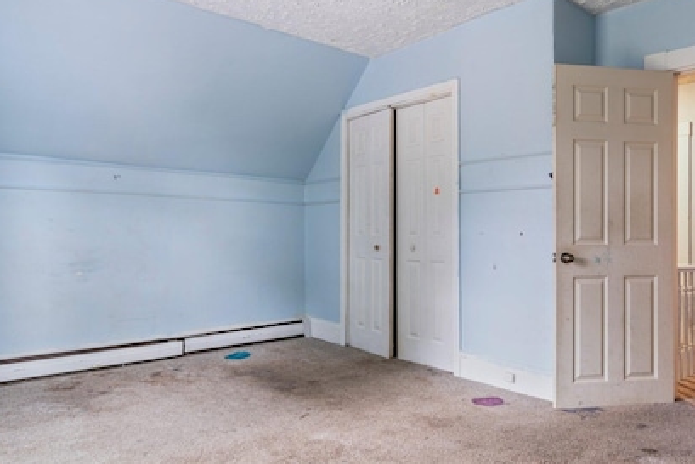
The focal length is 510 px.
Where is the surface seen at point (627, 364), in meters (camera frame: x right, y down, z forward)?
(1.81, 0.86, 3.18)

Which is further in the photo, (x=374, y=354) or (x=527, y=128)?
(x=374, y=354)

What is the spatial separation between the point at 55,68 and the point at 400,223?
2.84 metres

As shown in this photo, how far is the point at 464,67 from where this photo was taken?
3901 millimetres

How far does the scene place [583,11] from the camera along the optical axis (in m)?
3.62

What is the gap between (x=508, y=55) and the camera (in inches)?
142

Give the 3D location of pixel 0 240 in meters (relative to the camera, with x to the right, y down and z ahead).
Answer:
(-2.60, 0.07, 3.93)

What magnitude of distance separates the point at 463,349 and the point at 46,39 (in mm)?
3585

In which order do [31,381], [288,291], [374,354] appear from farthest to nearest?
[288,291] > [374,354] > [31,381]

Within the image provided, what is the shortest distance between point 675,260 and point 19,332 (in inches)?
187

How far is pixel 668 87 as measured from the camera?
327 cm

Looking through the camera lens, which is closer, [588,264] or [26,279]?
[588,264]

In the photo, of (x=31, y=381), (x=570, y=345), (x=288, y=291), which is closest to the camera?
(x=570, y=345)

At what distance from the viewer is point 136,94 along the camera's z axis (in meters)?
4.08

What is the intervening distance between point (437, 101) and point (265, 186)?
207cm

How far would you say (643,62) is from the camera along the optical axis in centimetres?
346

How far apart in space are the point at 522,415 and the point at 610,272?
1.07 meters

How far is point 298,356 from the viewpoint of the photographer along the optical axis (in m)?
4.61

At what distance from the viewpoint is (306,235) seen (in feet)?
18.5

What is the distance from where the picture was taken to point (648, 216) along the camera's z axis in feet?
10.6

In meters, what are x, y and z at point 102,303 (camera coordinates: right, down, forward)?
(-2.07, 0.61, 4.37)

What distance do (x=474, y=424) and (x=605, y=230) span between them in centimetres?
149

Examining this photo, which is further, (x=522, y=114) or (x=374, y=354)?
(x=374, y=354)
